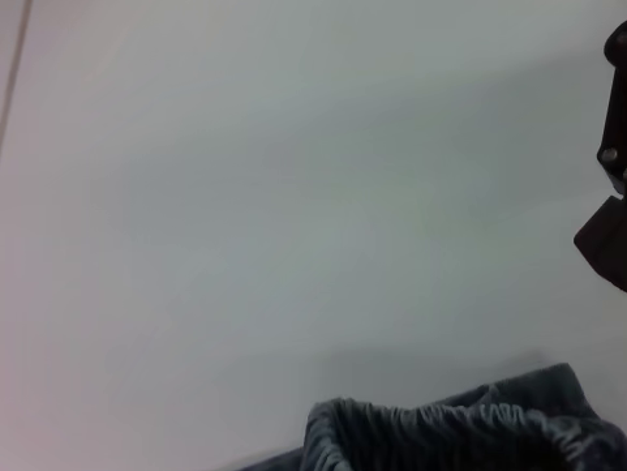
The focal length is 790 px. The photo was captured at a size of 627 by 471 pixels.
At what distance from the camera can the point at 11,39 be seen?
21.94 inches

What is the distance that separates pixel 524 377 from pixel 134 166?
25.9cm

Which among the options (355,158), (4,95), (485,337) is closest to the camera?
(485,337)

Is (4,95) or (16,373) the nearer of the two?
(16,373)

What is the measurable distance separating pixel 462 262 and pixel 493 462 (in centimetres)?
9.5

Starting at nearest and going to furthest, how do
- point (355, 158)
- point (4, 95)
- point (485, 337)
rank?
point (485, 337) < point (355, 158) < point (4, 95)

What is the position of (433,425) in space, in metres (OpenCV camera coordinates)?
(0.046, 0.073, 0.304)

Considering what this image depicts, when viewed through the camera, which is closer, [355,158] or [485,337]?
[485,337]

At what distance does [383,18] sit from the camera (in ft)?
1.454

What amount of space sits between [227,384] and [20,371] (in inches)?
4.93

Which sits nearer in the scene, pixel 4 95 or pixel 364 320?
pixel 364 320

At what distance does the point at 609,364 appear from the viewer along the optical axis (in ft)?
1.058

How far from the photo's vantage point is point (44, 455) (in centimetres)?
40.2

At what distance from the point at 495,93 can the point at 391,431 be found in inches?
7.15

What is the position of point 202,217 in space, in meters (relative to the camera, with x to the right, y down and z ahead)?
(-0.060, -0.010, 0.430)

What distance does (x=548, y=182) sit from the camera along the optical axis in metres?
0.366

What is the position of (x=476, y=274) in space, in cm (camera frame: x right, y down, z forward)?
(7.4, 1.8, 35.9)

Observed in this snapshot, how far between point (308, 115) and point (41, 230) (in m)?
0.173

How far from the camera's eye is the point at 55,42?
0.540m

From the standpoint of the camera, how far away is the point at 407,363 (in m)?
0.353

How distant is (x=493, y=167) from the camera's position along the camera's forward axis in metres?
0.379

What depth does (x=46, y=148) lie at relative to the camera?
498 millimetres

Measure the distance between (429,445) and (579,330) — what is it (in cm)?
8.2
